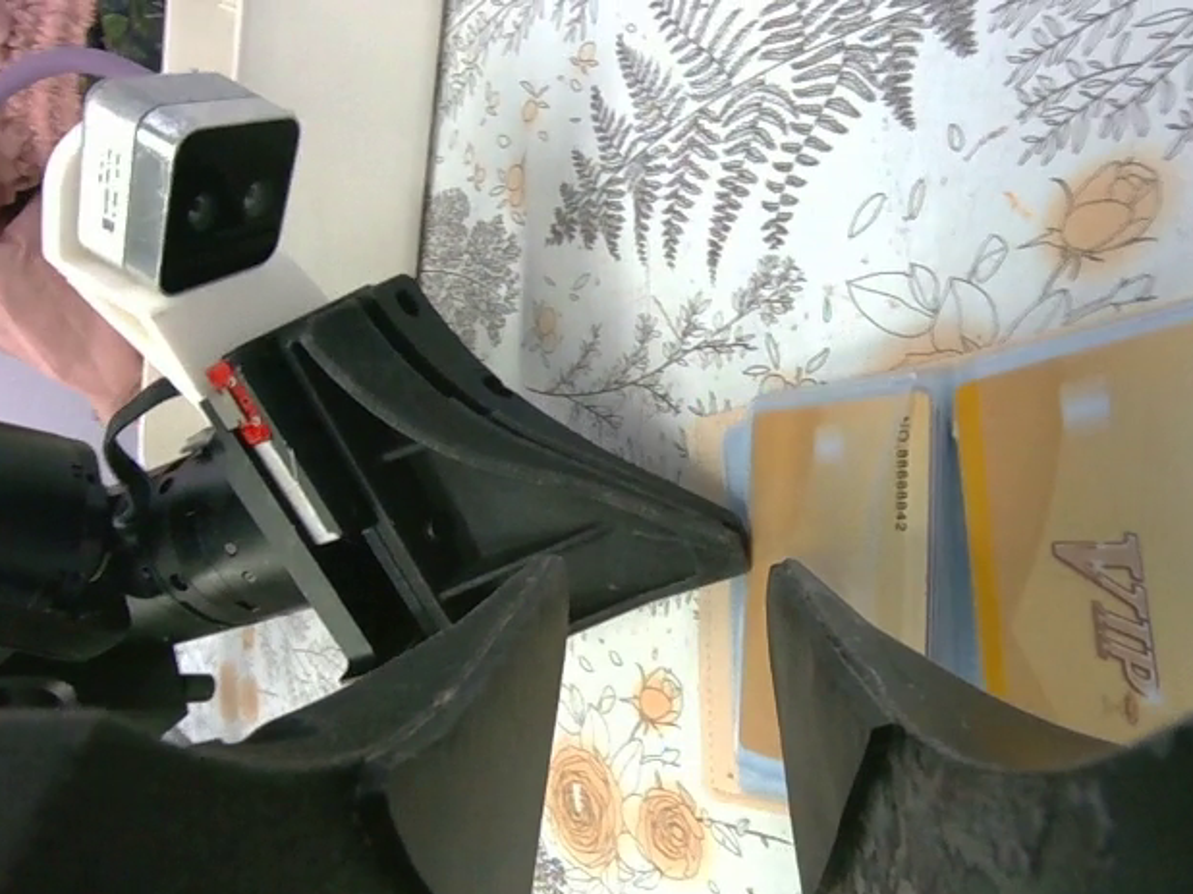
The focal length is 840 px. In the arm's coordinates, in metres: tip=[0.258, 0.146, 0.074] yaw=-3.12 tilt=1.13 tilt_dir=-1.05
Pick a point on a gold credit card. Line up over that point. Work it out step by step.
Gold credit card: pixel (1136, 622)
Spot straight below the gripper: (848, 560)
Error right in the image ~ 0.059 m
Error up in the image ~ -0.008 m
Image right, in the arm's axes = (cos(yaw), sin(yaw)) = (cos(-3.12), sin(-3.12)) = (-1.000, -0.022)
Image up, in the arm's axes = (-sin(yaw), cos(yaw)) = (0.022, -1.000)
Move = error right * image right + error up * image up = 0.059 * (-1.000, -0.022) + (-0.008) * (0.022, -1.000) = (-0.059, 0.007) m
Target = tip + move = (0.258, 0.146) + (-0.059, 0.007) = (0.199, 0.153) m
Length of the move = sqrt((-0.059)**2 + 0.007**2) = 0.059 m
Lined up already (within 0.02 m)? 0.059 >= 0.02, so no
